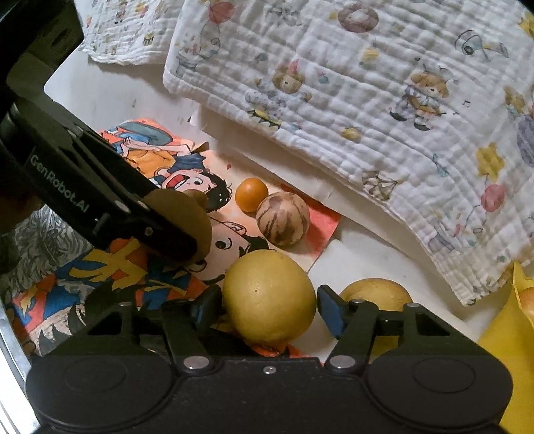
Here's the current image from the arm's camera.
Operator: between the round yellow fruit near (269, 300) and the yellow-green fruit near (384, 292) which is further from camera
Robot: the yellow-green fruit
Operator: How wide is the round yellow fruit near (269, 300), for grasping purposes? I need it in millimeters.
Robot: 45 mm
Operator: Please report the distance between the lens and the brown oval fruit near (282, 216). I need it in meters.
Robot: 0.215 m
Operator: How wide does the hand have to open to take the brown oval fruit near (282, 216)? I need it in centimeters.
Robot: 4.9 cm
